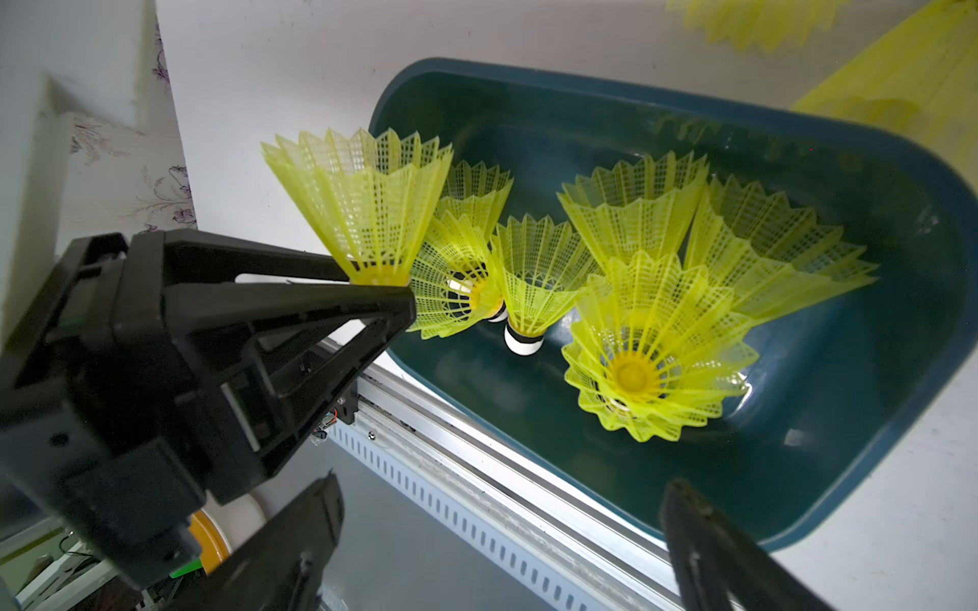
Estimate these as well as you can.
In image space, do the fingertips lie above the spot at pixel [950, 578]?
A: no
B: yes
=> B
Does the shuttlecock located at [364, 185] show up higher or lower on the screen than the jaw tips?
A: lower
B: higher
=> B
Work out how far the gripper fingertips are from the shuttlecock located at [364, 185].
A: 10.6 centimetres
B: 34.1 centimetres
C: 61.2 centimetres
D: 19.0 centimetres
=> A
